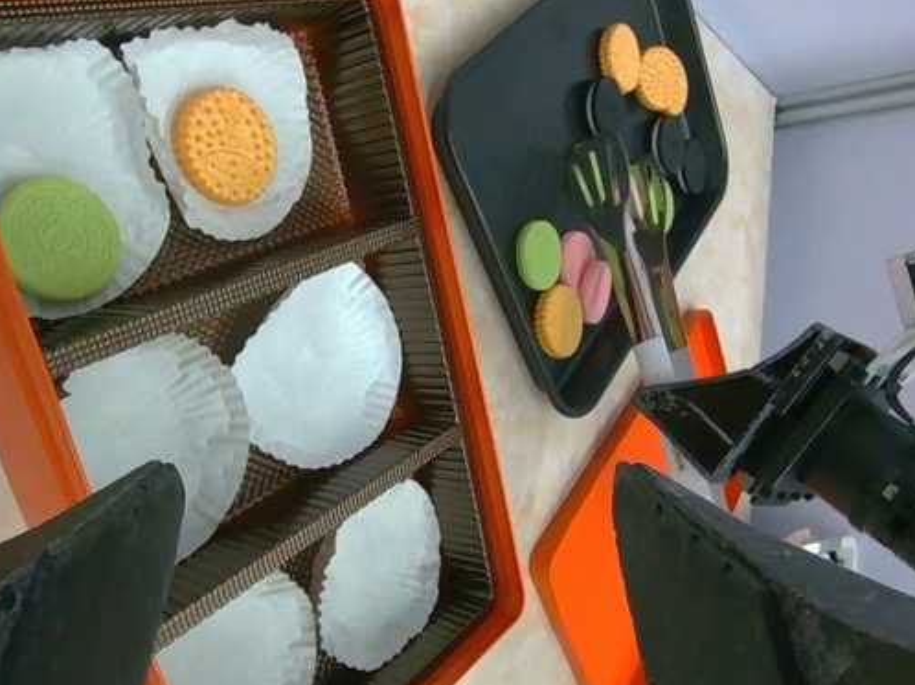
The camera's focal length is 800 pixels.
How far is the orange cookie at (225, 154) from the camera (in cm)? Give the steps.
Real span ≈ 4.8 cm
Edges: (225, 89), (225, 204)
Span in the image = 204 − 89 = 115 px
Distance = focal length × real span / span in the image = 800 × 4.8 / 115 = 33.4 cm
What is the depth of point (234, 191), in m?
0.33
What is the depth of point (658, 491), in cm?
12.5
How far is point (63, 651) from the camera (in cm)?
9.8
